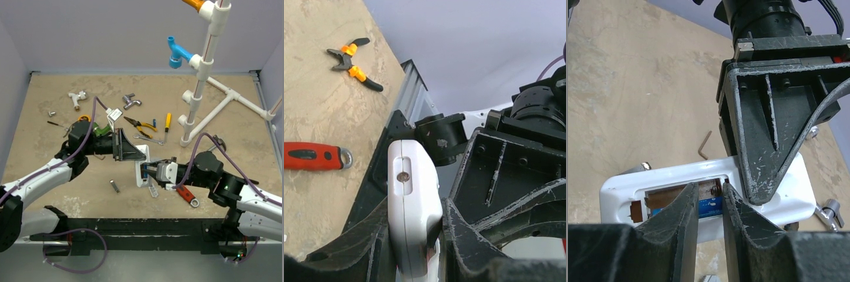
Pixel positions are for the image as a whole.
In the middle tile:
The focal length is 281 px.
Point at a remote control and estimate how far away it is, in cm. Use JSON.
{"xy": [413, 192], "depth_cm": 10.7}
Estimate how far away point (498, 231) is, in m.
0.180
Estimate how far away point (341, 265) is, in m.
0.066
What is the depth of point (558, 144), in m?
0.196
